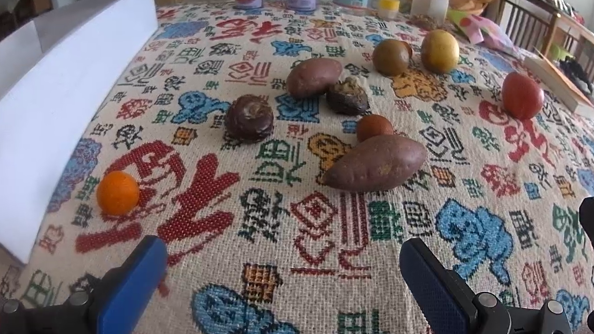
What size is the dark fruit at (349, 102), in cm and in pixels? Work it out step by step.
True size ≈ 3.5 cm
Edge pixels: (339, 81), (355, 115)
Size in the image = √((355 − 339)² + (115 − 81)²) = 38 px
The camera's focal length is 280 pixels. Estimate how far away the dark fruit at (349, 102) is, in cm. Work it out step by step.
Distance = focal length × true size ÷ size in the image = 280 × 3.5 ÷ 38 = 25.8 cm
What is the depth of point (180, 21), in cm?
49.2
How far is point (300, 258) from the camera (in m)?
0.161
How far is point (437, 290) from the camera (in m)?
0.074
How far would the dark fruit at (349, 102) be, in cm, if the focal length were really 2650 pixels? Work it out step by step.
Distance = focal length × true size ÷ size in the image = 2650 × 3.5 ÷ 38 = 244.1 cm
